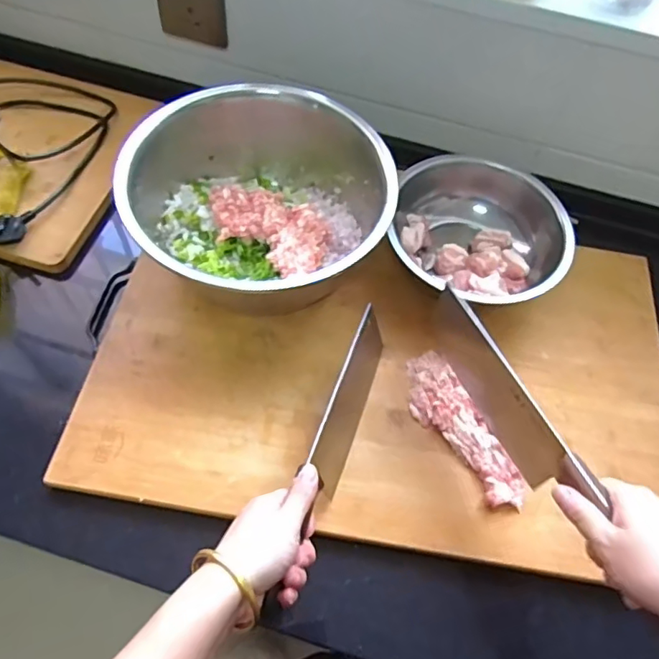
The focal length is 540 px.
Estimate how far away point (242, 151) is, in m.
0.507
